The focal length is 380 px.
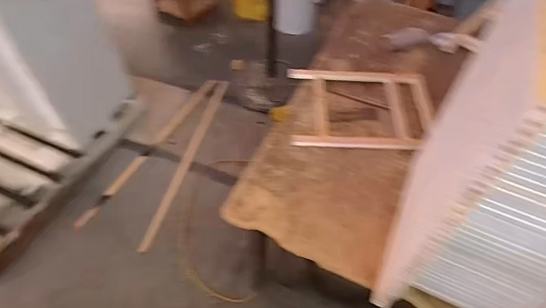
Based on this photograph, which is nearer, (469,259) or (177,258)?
(469,259)

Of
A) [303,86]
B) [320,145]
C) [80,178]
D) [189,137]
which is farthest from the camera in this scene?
[189,137]

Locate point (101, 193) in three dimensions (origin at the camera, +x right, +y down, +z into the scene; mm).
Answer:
(-813, 189, 1796)

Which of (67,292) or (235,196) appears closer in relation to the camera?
(235,196)

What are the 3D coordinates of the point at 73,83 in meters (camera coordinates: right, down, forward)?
(-0.923, -0.325, 1.756)

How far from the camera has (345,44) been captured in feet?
4.38

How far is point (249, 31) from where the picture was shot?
2218 millimetres

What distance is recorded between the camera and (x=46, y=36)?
1552 mm

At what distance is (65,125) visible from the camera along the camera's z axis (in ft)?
5.90

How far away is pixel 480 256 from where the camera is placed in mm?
648

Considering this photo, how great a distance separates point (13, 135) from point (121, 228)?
82.1cm

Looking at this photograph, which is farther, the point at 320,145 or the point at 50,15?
the point at 50,15

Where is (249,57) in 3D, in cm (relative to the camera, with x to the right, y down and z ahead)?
(-14.3, -58.1, 227.5)

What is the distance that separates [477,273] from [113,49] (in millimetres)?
1839

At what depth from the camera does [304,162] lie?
3.325 ft

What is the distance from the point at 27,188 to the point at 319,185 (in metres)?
1.50

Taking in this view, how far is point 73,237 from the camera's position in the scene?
1.64 metres

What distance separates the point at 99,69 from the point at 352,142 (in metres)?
1.40

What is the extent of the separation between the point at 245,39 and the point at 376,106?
1.27m

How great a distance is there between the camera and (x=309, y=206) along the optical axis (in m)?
0.92

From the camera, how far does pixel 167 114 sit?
2.12 m

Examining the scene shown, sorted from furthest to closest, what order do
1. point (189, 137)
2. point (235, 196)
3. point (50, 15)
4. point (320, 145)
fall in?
point (189, 137) > point (50, 15) > point (320, 145) > point (235, 196)

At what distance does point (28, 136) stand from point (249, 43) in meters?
1.28
